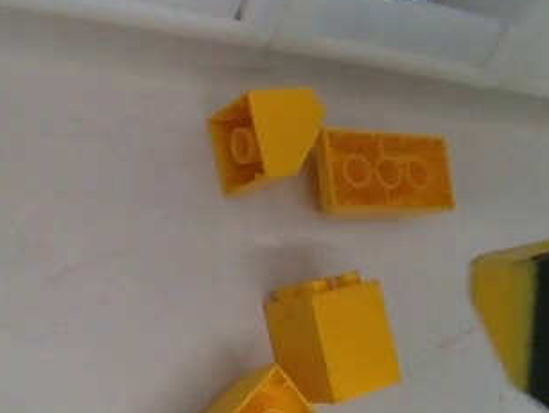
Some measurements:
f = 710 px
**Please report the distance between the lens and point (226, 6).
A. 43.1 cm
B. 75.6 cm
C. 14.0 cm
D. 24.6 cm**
D

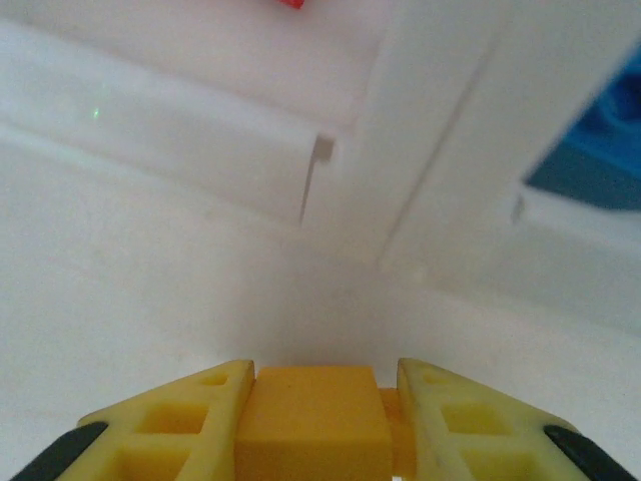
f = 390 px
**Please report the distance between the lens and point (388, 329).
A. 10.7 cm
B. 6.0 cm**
A

